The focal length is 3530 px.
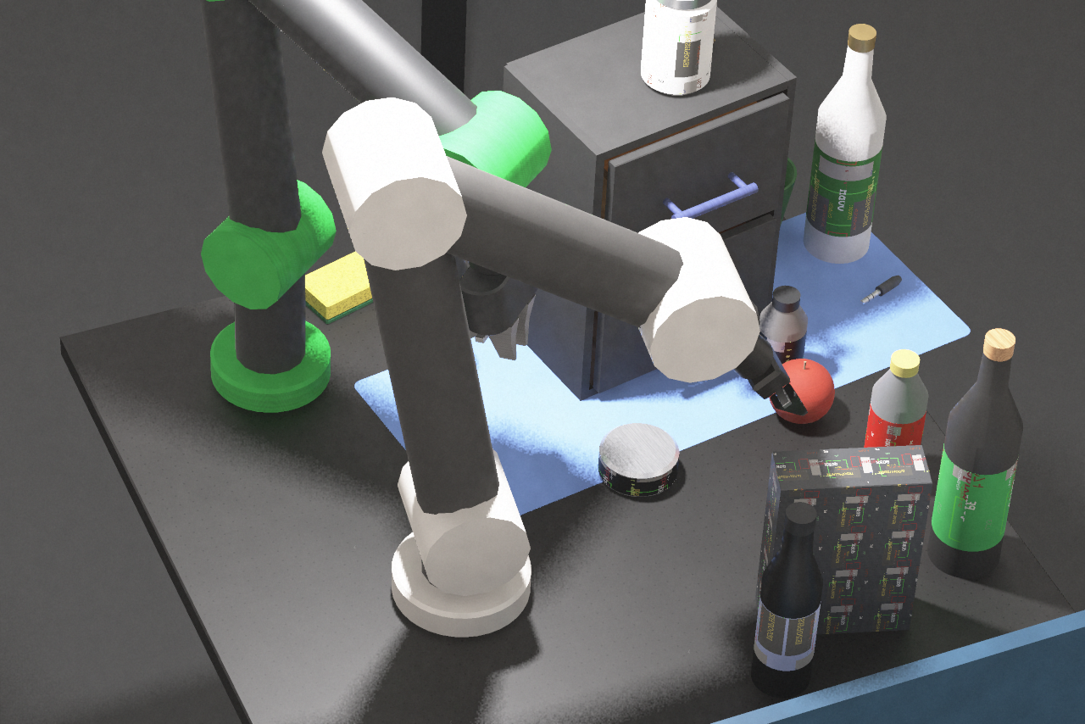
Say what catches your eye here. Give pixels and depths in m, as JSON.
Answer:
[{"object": "bottle", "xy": [977, 468], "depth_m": 3.560}, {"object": "sponge", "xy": [338, 288], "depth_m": 3.919}]

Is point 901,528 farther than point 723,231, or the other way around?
point 723,231

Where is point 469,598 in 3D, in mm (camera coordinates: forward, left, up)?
(3566, 74, -239)

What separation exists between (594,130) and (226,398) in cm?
51.3

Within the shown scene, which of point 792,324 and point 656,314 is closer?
point 656,314

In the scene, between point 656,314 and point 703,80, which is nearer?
point 656,314

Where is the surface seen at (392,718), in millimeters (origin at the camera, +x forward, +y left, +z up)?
(3490, 148, -352)

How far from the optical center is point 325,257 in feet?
17.516

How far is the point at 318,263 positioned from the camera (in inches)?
209.76

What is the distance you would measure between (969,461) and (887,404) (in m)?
0.156

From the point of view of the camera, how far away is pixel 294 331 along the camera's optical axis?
3777 mm

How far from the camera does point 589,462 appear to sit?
3.770 metres

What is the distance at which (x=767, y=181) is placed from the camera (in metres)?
3.779

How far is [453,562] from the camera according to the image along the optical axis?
350.9cm

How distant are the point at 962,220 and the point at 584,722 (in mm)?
2138

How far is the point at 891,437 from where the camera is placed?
145.99 inches

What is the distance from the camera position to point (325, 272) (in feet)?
12.921

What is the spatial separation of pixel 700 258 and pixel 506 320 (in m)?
0.271
